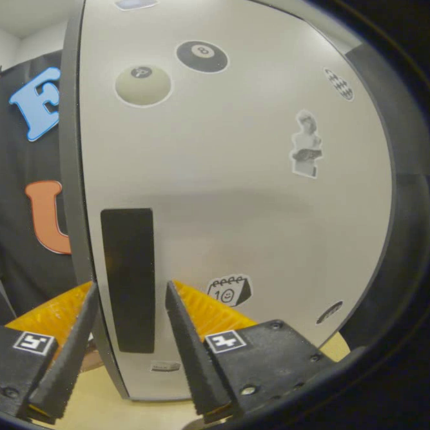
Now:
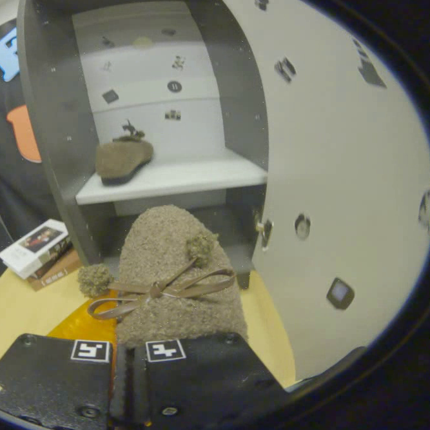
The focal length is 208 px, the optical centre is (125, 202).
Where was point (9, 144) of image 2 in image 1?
[24, 222]
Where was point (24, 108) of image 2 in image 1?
[53, 184]
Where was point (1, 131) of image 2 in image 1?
[17, 204]
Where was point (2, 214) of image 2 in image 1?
[6, 289]
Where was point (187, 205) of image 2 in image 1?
hidden
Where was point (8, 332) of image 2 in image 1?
out of view
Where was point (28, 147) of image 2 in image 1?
[45, 231]
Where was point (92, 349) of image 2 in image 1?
on the gripper
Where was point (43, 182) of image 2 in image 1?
[60, 273]
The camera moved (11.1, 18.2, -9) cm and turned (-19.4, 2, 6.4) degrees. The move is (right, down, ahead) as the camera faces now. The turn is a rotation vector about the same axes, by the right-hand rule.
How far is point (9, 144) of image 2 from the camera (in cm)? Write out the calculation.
Same point in image 1: (24, 222)
Lens distortion: too large to triangulate
Depth ≈ 80.4 cm
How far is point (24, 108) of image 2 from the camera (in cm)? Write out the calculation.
Same point in image 1: (53, 184)
Lens distortion: too large to triangulate
Depth ≈ 72.8 cm
